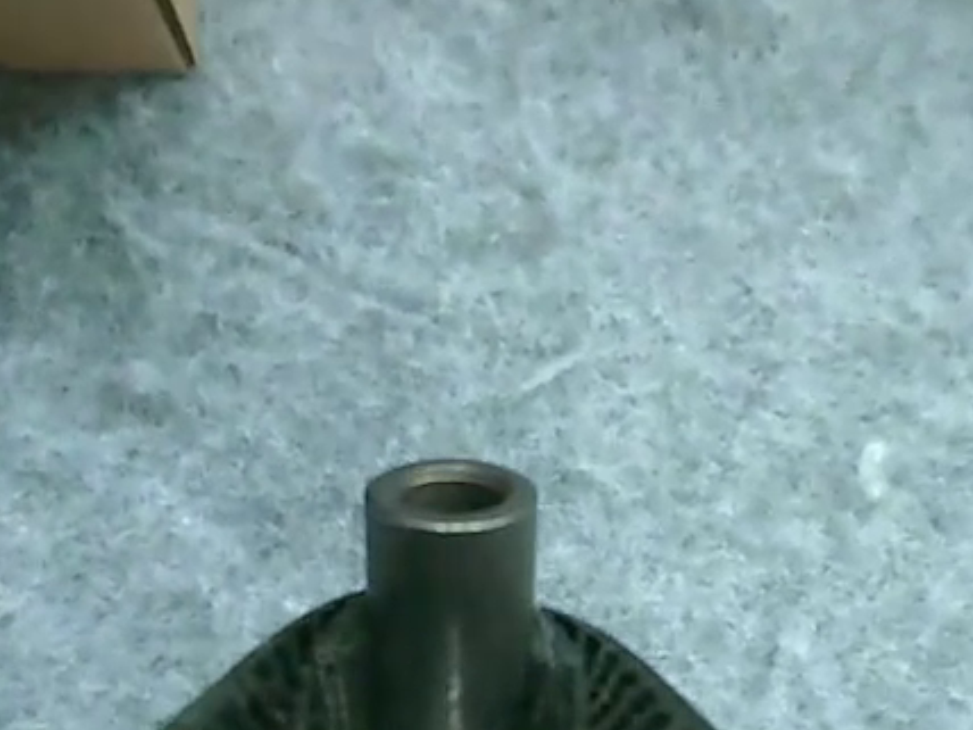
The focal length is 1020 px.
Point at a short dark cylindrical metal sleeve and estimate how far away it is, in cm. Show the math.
Location: (448, 524)
Endpoints: (371, 636), (537, 636)
Size in the image = 537 - 371 = 166 px
True size ~ 1.8 cm
Distance = focal length * true size / size in the image = 1020 * 1.8 / 166 = 11.1 cm
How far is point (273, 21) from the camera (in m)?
0.16
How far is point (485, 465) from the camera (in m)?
0.12
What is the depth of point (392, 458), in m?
0.16
